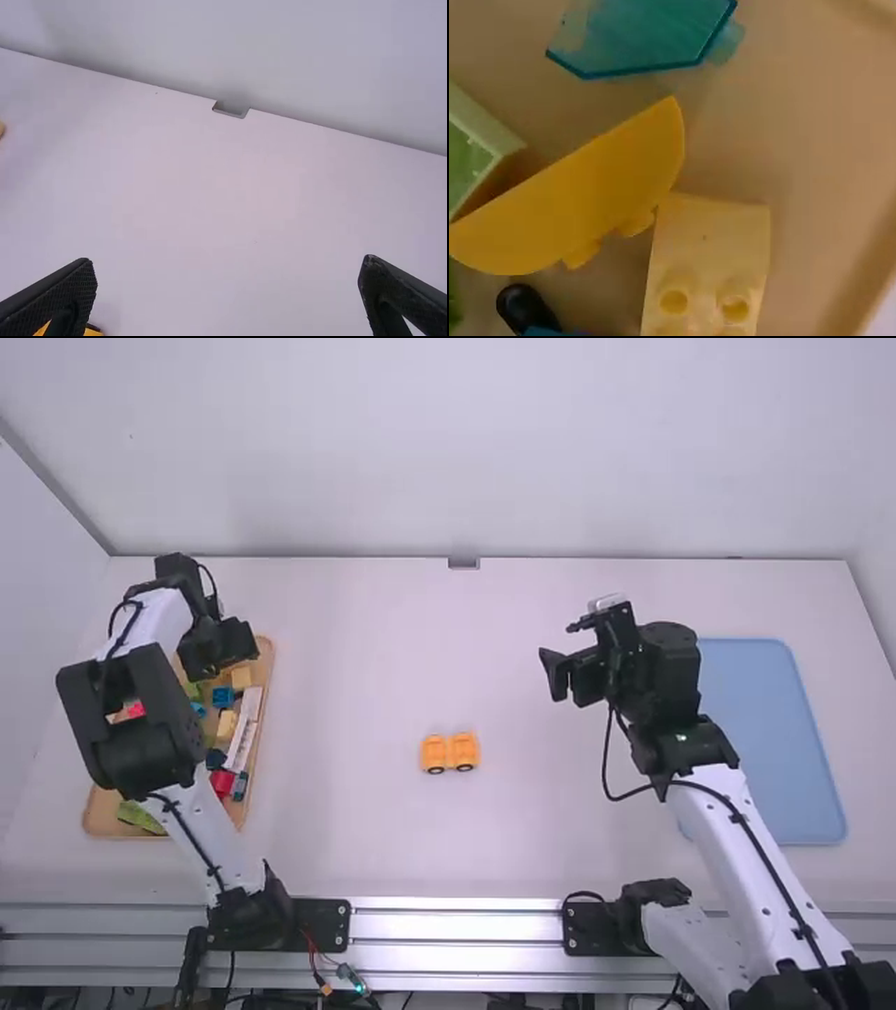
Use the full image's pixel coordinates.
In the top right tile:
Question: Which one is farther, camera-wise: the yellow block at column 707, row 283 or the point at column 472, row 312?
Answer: the point at column 472, row 312

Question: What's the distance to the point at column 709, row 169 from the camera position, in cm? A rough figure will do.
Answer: 14 cm

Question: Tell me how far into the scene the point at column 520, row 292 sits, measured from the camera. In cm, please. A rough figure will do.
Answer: 15 cm

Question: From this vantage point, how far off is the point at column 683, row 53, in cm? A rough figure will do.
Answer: 11 cm

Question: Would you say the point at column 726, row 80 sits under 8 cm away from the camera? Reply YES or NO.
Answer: NO

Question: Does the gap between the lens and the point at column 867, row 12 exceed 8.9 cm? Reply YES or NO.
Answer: YES

